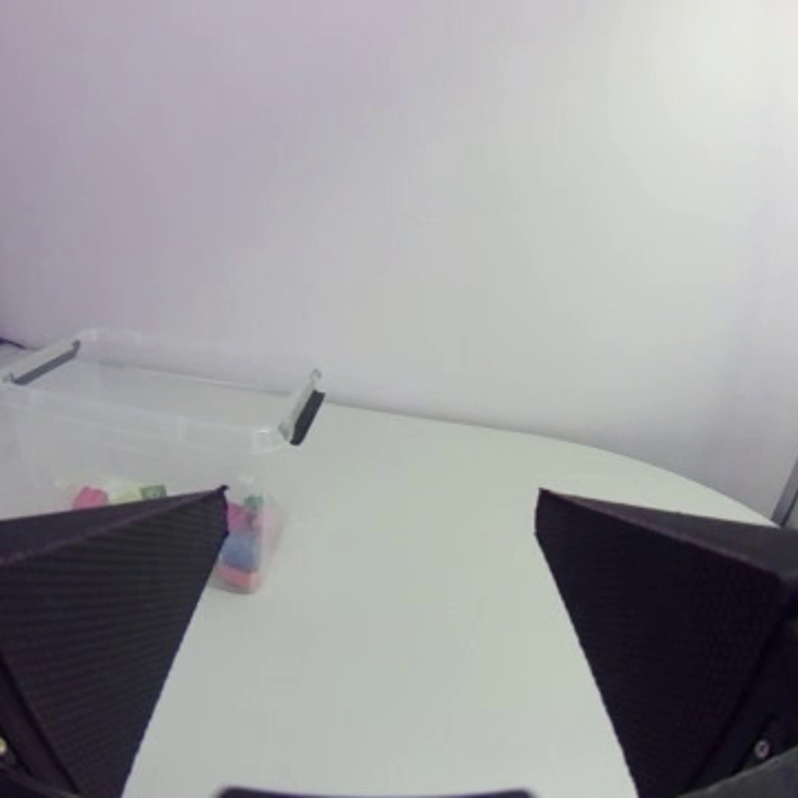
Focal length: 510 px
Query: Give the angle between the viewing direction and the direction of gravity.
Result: approximately 67°
